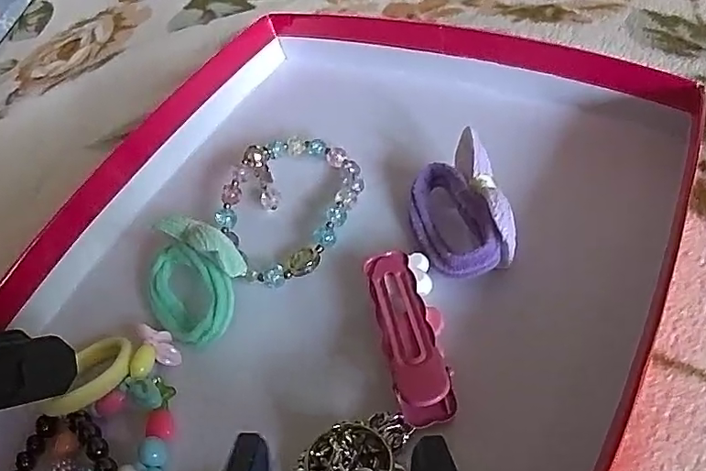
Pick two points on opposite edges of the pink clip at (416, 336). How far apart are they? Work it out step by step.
Real span: about 1.7 cm
Edge pixels: (382, 344), (439, 332)
Apparent span = sqrt((439 - 382)^2 + (344 - 332)^2) = 58 px
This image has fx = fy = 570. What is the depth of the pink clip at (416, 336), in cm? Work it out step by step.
Depth = focal length * real span / apparent span = 570 * 1.7 / 58 = 16.7 cm
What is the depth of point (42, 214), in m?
0.273
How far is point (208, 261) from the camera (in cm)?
18.8
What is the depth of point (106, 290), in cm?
21.7
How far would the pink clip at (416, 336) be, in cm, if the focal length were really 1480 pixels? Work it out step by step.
Depth = focal length * real span / apparent span = 1480 * 1.7 / 58 = 43.4 cm
